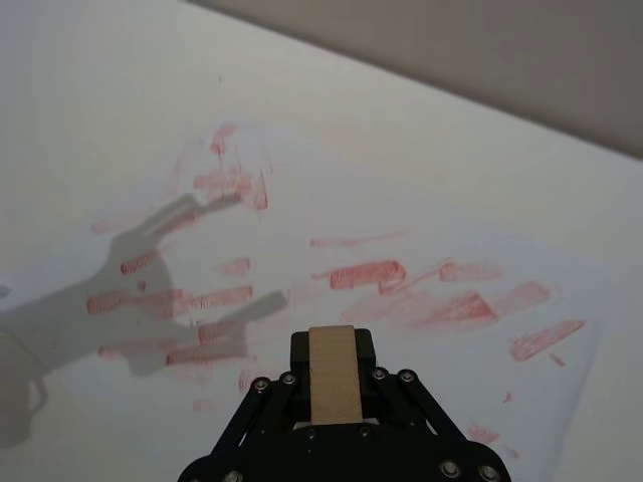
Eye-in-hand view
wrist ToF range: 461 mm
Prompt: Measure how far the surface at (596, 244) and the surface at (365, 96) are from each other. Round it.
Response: 18 cm

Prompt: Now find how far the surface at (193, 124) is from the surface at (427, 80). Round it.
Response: 19 cm

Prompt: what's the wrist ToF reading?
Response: 461 mm

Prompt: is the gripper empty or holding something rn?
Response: It's holding something between its jaws.

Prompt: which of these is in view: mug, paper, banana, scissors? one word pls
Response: Paper

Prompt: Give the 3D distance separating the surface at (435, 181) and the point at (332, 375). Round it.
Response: 15 cm

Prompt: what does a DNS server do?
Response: It translates domain names into IP addresses.

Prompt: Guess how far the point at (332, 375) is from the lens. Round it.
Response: 14 cm

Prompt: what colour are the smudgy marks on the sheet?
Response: red, some faded to pink

